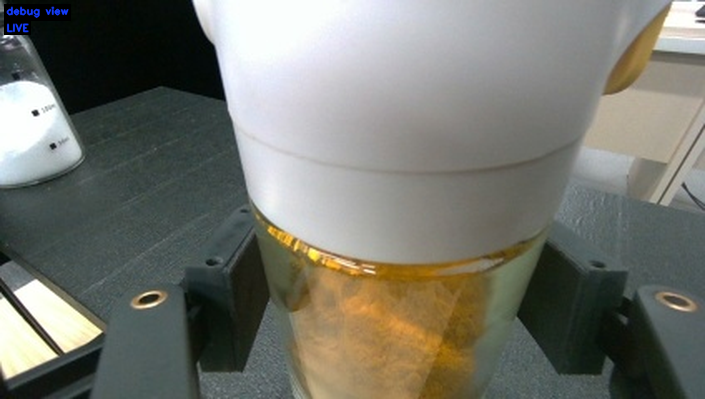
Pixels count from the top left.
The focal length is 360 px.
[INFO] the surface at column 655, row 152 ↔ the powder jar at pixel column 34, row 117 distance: 66.0 in.
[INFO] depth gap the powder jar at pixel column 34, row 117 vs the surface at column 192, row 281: 6.2 in.
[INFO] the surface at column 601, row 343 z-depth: 2.8 in.
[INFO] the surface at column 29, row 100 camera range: 8.9 in.
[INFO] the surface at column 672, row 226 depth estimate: 7.8 in.
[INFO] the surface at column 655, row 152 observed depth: 50.7 in.
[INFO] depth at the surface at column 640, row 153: 51.7 in.
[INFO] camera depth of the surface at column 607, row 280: 2.7 in.
